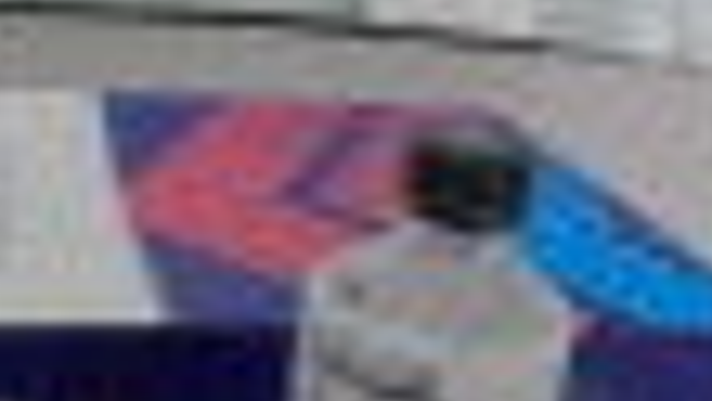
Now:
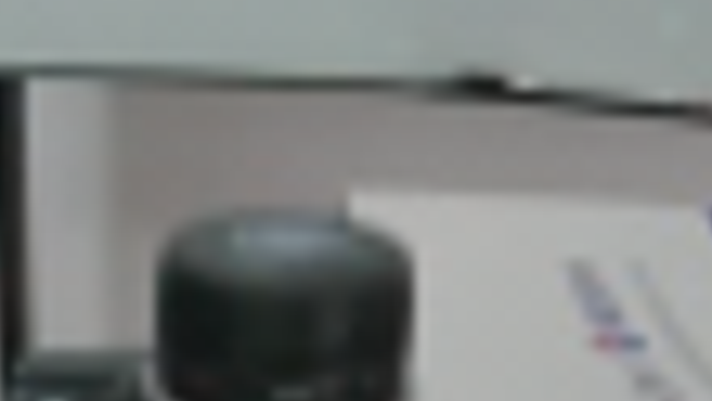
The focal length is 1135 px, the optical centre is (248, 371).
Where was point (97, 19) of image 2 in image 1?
out of view
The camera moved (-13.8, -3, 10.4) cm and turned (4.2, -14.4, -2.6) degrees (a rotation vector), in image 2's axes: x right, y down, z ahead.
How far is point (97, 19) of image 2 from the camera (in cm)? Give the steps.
Same point in image 1: out of view, so can't triangulate
Depth by eye ≈ 71.9 cm
